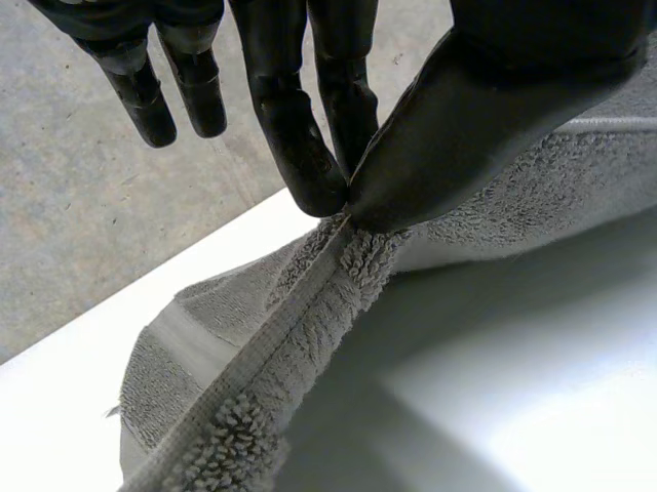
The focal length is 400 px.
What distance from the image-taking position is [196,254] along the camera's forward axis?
25.87 inches

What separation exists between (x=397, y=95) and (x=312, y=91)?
0.659ft

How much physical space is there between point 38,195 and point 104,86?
18.8 cm

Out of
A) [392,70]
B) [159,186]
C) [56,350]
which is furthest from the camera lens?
[392,70]

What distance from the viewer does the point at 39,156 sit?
57.6 centimetres

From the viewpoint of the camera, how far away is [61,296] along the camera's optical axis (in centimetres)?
62.1

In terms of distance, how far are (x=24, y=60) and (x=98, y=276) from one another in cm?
32.0

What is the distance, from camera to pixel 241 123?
704 millimetres

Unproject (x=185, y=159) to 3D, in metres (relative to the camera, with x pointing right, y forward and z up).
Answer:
(-0.241, 0.671, 0.151)

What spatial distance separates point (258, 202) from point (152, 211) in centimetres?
18.2

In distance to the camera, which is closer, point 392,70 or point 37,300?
point 37,300

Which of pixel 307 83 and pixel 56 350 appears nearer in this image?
pixel 56 350

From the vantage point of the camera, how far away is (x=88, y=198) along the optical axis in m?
0.61

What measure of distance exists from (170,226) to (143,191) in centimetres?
7.1

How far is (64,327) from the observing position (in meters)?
0.62

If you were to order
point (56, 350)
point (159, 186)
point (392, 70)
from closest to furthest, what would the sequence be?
point (56, 350), point (159, 186), point (392, 70)

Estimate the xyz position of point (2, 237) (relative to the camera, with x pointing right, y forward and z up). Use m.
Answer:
(-0.469, 0.573, 0.017)

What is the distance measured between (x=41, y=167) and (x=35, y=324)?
239 mm

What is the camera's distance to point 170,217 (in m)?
0.68

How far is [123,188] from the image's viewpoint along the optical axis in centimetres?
63.5

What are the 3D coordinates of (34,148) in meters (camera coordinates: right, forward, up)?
(-0.422, 0.571, 0.145)

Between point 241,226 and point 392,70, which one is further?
point 392,70

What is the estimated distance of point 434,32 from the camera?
86.3 cm
